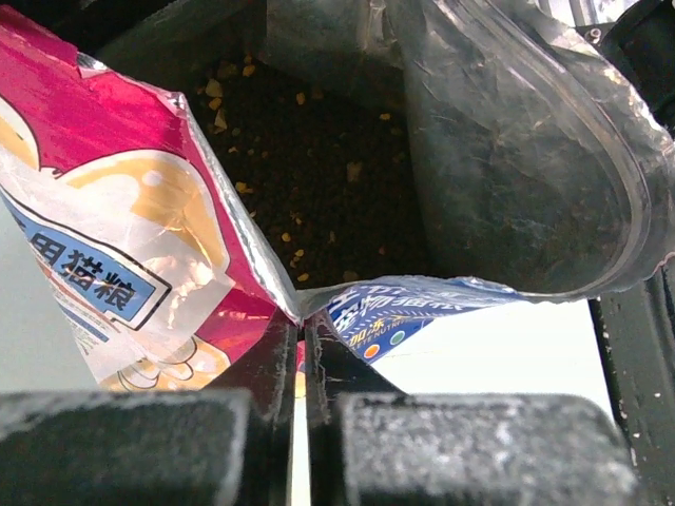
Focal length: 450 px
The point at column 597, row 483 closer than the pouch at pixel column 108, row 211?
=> Yes
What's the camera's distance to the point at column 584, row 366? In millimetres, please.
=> I'd estimate 407 millimetres.
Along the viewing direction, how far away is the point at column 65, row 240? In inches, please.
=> The point at column 65, row 240 sits about 5.3 inches away.
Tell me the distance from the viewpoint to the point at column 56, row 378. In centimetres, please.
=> The point at column 56, row 378 sits about 41.0 centimetres away.
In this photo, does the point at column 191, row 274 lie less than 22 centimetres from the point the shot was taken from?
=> Yes
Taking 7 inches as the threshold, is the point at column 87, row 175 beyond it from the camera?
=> No
